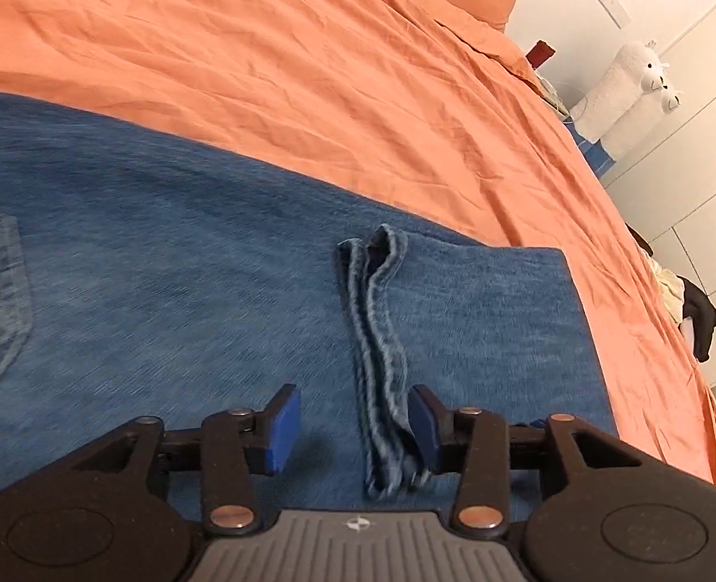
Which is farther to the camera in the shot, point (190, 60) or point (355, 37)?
point (355, 37)

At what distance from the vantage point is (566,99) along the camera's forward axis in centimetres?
182.4

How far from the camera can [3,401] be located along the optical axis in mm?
117

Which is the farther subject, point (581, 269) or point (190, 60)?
point (581, 269)

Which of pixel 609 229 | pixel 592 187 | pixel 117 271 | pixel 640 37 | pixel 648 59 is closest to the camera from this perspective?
pixel 117 271

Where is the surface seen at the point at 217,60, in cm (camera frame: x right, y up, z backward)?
(-11.6, 19.1, -29.9)

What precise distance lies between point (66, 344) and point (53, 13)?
28.3 centimetres

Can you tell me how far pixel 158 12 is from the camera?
0.944 ft

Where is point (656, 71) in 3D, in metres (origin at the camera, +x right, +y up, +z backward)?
(1.238, 0.912, -1.246)

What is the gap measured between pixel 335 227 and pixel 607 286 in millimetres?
440

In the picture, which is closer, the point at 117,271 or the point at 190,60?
the point at 117,271

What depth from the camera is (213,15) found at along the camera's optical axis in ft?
1.065

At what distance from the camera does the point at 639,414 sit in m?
0.408

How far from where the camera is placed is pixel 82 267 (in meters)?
0.163

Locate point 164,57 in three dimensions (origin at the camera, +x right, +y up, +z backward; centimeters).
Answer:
(-14.6, 17.7, -26.1)

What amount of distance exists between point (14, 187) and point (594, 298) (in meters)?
0.567

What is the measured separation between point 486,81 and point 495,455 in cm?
73.0

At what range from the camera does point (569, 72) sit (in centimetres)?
168.0

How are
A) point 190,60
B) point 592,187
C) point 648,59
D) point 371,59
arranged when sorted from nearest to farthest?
1. point 190,60
2. point 371,59
3. point 592,187
4. point 648,59

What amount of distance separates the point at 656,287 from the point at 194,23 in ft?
2.813

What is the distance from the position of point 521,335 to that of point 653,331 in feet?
1.481

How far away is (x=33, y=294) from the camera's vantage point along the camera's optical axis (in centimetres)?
14.3

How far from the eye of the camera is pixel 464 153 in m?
0.444
